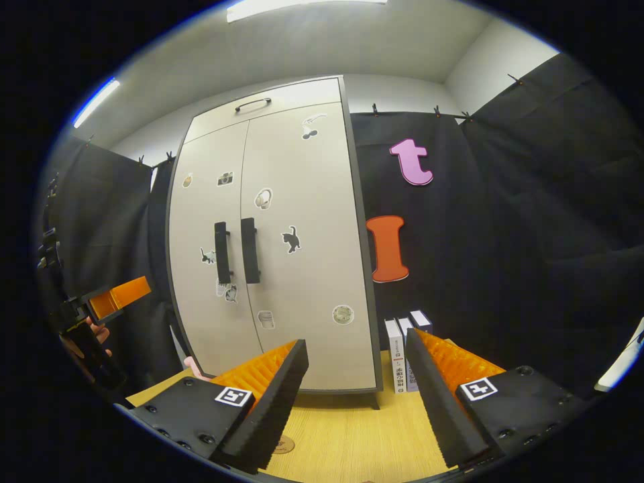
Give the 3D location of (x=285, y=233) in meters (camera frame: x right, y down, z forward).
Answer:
(-0.075, -0.018, 0.432)

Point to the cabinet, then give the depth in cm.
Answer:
[275, 235], 43.5 cm

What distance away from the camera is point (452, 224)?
0.872 meters

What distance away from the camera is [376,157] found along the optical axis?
0.945 metres

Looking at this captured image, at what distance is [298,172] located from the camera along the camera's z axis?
44.3cm

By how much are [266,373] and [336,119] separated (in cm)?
55.4

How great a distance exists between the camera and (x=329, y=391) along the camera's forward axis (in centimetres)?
39.7

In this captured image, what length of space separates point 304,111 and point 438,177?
757 mm

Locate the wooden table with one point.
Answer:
[349, 436]

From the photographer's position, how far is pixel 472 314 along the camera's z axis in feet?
2.673

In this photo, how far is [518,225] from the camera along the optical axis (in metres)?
0.681

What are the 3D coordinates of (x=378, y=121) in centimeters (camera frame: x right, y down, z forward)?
(28.5, -75.3, 97.4)

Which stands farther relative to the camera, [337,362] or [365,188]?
[365,188]

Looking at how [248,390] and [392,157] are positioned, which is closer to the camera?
[248,390]

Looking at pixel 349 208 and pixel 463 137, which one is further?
pixel 463 137

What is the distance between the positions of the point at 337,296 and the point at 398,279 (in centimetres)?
57.8

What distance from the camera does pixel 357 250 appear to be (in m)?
0.411

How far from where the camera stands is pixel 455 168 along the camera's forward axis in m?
0.889

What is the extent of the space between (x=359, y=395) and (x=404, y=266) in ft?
2.076
